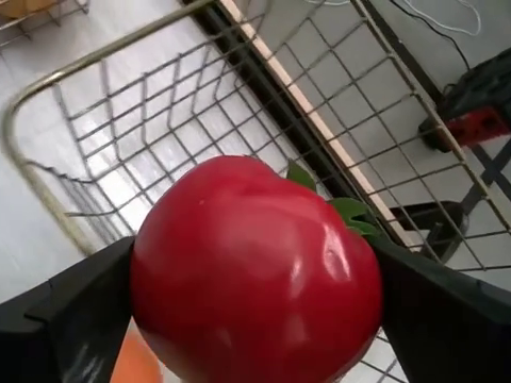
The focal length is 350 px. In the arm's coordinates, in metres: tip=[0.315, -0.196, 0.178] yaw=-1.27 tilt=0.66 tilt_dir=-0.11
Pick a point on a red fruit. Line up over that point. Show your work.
Red fruit: at (253, 270)
Going straight down, the gripper lands at: (250, 252)
Offset right in the image ~ -0.009 m
Offset up in the image ~ -0.007 m
Image right, in the arm's axes = (cos(yaw), sin(yaw)) = (cos(-1.27), sin(-1.27)) = (0.296, -0.955)
Image up, in the arm's axes = (-sin(yaw), cos(yaw)) = (0.955, 0.296)
Move = offset right * image right + offset up * image up = -0.009 * (0.296, -0.955) + (-0.007) * (0.955, 0.296) = (-0.009, 0.007) m
Target = tip + move = (0.315, -0.196) + (-0.009, 0.007) = (0.306, -0.189) m
Distance to move = sqrt((-0.009)**2 + 0.007**2) = 0.011 m
Lined up before moving (within 0.02 m)? 0.011 < 0.02, so yes
